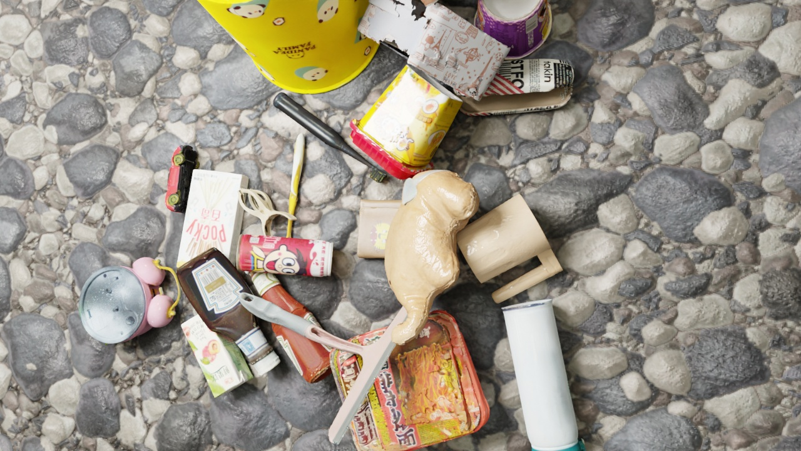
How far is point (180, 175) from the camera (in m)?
0.878
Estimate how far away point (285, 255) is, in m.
0.800
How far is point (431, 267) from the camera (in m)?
0.697
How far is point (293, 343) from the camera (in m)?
0.807
